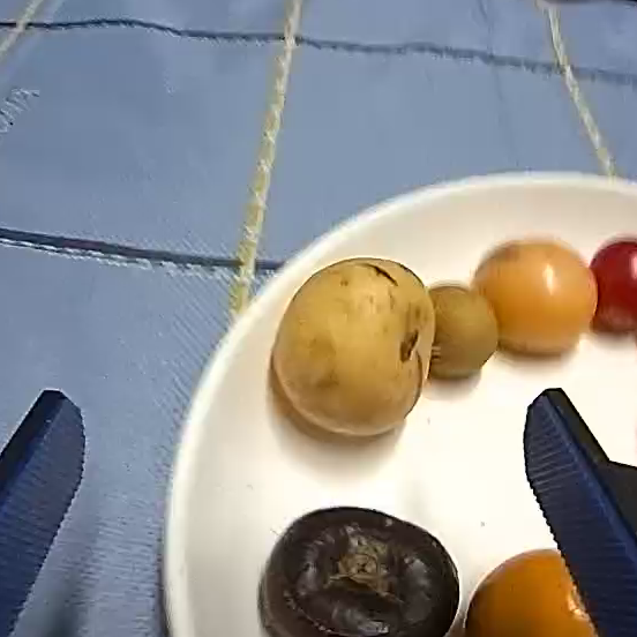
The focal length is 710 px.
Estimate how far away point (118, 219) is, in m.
0.266
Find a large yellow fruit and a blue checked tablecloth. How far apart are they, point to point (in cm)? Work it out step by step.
Large yellow fruit: at (352, 345), depth ≈ 17.4 cm
Blue checked tablecloth: at (27, 143), depth ≈ 29.9 cm
Difference across the image ≈ 15.0 cm
Depth difference = 29.9 - 17.4 = 12.5 cm
Total distance = sqrt(difference across the image^2 + depth difference^2) = sqrt(15.0^2 + 12.5^2) = 19.5 cm
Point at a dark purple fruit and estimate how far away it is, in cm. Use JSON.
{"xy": [358, 585], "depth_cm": 13.8}
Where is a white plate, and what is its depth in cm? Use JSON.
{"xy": [234, 466], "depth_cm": 16.2}
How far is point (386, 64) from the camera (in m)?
0.367
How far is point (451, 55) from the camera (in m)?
0.379
